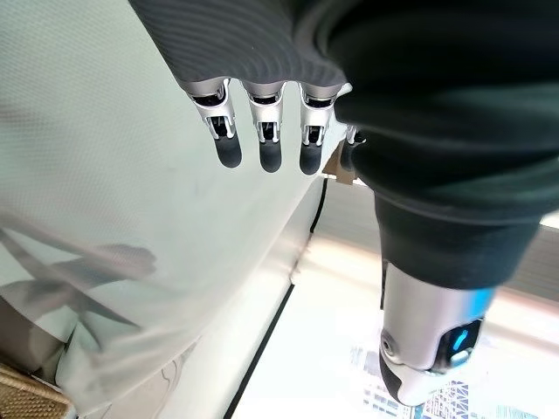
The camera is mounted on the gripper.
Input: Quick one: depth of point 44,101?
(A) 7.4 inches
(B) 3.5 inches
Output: (A)
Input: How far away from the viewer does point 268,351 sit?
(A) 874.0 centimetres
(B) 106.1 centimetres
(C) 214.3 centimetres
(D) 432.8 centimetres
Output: (C)
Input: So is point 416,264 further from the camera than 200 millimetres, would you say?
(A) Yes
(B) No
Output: (B)
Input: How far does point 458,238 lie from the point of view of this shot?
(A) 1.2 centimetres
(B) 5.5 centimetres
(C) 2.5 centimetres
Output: (B)
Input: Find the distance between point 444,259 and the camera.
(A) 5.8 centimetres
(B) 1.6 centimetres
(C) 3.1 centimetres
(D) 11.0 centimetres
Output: (A)
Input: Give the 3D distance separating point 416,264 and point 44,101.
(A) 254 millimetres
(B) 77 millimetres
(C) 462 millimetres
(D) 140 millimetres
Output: (A)
